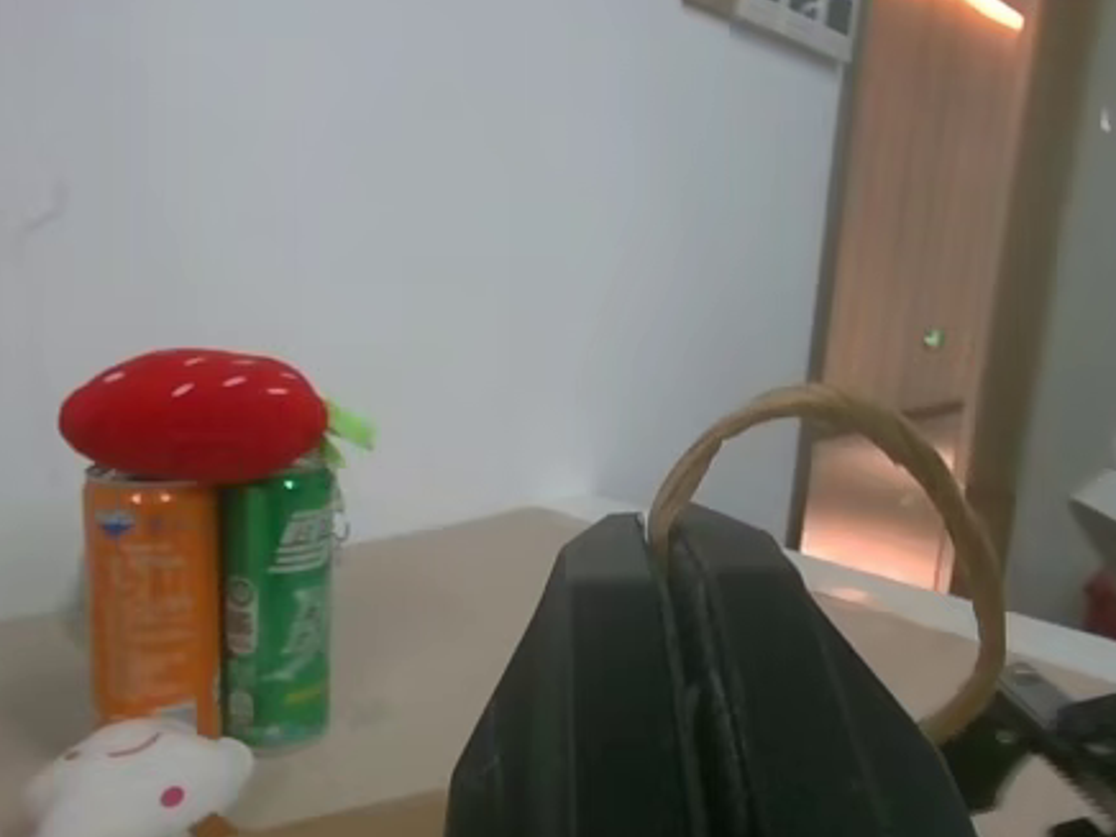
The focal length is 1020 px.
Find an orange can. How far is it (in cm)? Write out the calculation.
Pixel: (147, 528)
Opposite edges: (87, 604), (218, 598)
Size in the image = sqrt((218 - 87)^2 + (604 - 598)^2) = 131 px
Real size ≈ 5.5 cm
Depth = focal length * real size / size in the image = 1020 * 5.5 / 131 = 42.8 cm
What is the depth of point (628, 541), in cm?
8.6
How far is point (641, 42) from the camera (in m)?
0.956
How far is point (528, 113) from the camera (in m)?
0.868
